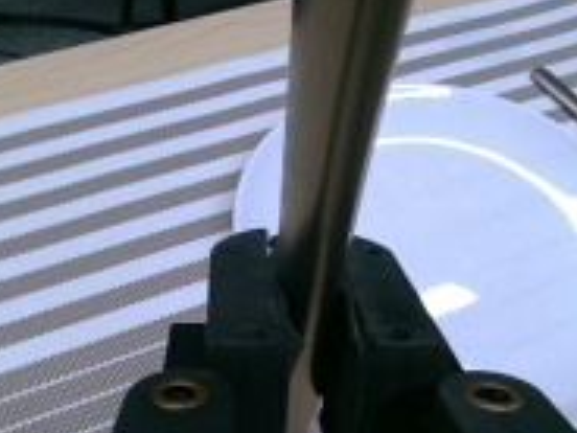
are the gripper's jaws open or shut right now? they're closed around a shiny metal object.
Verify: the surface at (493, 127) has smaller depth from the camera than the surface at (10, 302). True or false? false
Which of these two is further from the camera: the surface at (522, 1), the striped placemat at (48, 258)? The surface at (522, 1) is the more distant one.
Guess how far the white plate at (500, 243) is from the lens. Around 33.0cm.
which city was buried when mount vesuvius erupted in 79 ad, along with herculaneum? pompeii was buried in that eruption.
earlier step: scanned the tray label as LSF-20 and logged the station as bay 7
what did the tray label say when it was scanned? LSF-20
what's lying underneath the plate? the plate is sitting on a striped placemat.
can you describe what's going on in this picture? a black gripper is holding a shiny metal object upright over a table setting. behind it there's a round white plate on a striped mat, and part of another metal item shows at the right edge. a bit of light wooden surface is visible at the top left.
